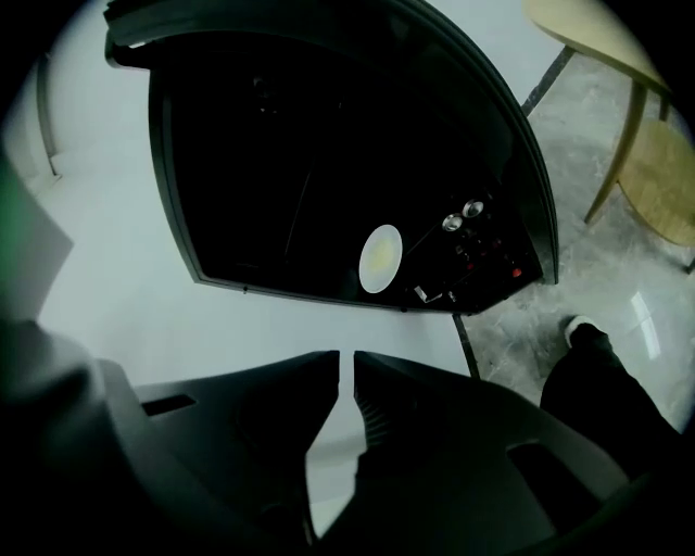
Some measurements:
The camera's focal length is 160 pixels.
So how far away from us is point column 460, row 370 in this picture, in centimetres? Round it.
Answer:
I'd estimate 53 cm.
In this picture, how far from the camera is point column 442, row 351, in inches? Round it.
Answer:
I'd say 21 in.
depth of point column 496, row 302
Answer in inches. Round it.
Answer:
About 22 in from the camera.
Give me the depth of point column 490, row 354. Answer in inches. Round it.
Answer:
It's 22 in away.
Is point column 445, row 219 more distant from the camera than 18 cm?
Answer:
Yes
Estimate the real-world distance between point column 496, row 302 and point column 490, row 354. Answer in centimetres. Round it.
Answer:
Just about 24 cm.
